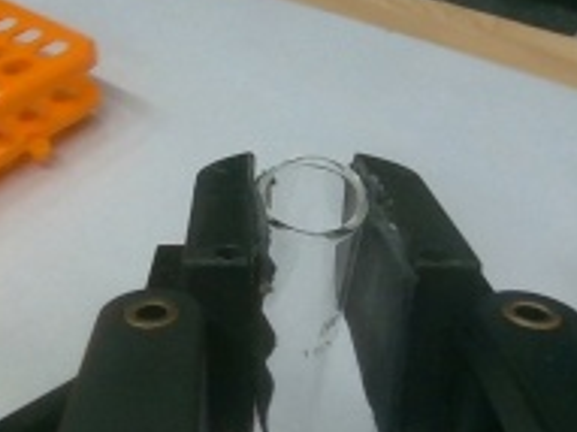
Can you tell how far the spot at (367,119) is from the camera in centimeters? Roughly is fine. Answer: roughly 37 cm
Can you tell how far the spot at (397,19) is from the camera in centimeters? Roughly is fine. Answer: roughly 49 cm
Can you tell how far the spot at (409,110) is from the camera in centimeters? Roughly is fine. Answer: roughly 37 cm
Can you tell how far the spot at (466,116) is from the camera in centimeters? Roughly is fine. Answer: roughly 37 cm
Can you tell how far the spot at (34,209) is from the camera in centimeters? Roughly is fine. Answer: roughly 31 cm
Can you tell how far the spot at (282,194) is from the camera in centimeters? Roughly is fine. Answer: roughly 8 cm
